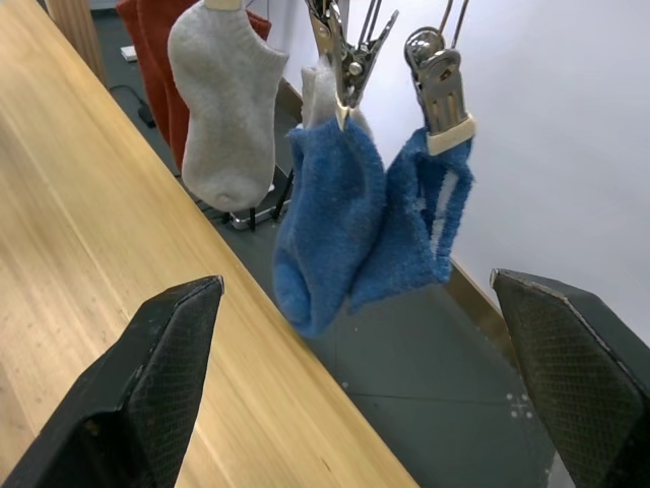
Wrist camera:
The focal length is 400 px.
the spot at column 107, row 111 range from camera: 0.395 meters
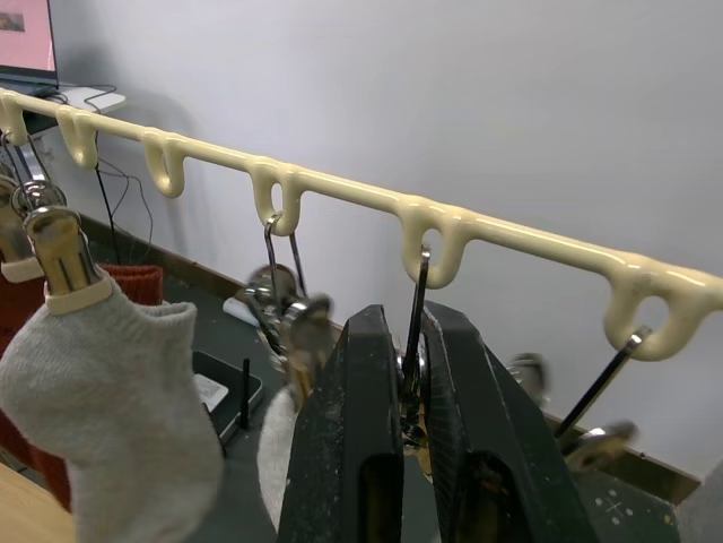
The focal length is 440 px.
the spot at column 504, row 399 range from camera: 0.068 meters
